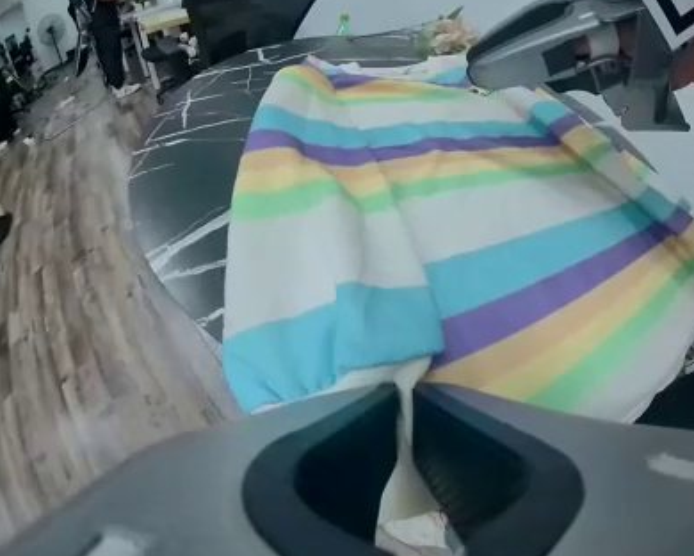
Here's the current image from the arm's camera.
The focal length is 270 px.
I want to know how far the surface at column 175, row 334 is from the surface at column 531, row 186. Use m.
0.293 m
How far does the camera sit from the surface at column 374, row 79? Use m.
0.306 m
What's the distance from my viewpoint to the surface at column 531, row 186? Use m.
0.201 m
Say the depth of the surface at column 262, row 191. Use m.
0.147 m
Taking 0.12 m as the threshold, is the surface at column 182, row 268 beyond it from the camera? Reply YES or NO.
YES
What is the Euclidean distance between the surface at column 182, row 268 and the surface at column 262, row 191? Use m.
0.072 m
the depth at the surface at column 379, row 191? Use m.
0.168 m
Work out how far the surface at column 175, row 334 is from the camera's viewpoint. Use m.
0.142 m
